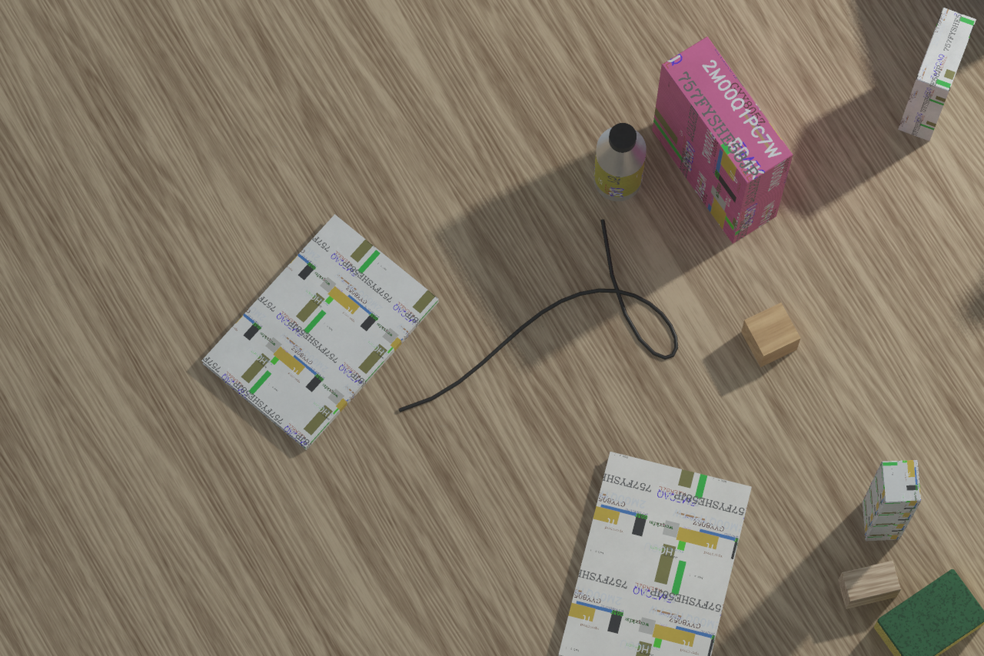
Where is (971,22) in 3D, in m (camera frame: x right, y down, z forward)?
(0.523, -0.334, 3.478)

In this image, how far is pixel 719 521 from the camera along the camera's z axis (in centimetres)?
346.7

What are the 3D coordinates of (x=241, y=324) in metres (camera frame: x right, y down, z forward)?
(-0.278, -0.004, 3.533)

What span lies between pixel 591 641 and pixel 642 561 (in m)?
0.103

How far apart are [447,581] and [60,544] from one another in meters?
0.424

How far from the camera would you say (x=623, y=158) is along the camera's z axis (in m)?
3.479

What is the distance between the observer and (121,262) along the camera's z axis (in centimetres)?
356.7

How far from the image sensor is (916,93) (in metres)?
3.495

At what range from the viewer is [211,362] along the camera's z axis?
3.520m

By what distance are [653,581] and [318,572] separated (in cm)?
36.4

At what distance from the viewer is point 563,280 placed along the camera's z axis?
356.1cm

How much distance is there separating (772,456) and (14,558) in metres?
0.837

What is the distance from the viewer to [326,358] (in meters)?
3.522

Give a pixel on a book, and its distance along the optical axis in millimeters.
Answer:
[320,332], 3530 millimeters

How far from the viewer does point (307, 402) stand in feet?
11.507
